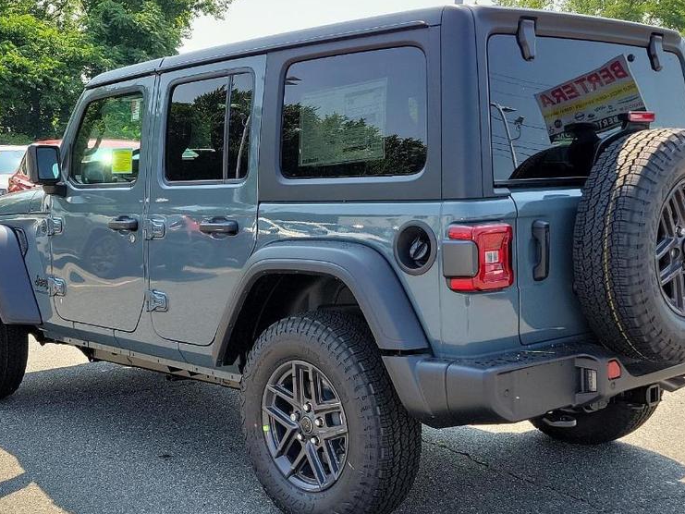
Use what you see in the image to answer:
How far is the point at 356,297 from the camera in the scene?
3.16 metres

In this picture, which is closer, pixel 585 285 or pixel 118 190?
pixel 585 285

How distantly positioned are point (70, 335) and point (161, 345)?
3.07 feet

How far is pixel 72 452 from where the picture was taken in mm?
4469

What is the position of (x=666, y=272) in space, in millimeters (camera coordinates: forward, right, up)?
(3156, 1155, -55)

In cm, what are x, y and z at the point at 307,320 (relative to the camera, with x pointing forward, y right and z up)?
(344, -14, -25)

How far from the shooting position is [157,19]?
1370 inches

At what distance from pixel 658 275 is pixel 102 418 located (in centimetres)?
334

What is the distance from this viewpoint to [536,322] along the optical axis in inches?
125

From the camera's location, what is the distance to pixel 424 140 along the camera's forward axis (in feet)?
10.4

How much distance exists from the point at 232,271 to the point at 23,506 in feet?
4.42

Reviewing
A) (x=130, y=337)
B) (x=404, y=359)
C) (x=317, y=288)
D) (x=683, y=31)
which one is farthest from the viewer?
(x=683, y=31)

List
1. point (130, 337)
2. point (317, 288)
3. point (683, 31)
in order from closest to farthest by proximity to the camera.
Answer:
point (317, 288)
point (130, 337)
point (683, 31)

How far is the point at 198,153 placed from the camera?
407cm

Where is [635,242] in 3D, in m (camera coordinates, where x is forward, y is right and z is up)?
(2.96, 0.98, 0.05)

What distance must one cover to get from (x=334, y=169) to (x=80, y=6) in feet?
135

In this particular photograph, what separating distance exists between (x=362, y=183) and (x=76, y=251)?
81.3 inches

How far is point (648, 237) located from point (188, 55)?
2.32 meters

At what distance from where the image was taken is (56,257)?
487cm

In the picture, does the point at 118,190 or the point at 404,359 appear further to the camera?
the point at 118,190

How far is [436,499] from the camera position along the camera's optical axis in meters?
3.78

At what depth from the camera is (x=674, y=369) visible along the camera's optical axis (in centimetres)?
340

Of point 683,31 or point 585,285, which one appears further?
point 683,31
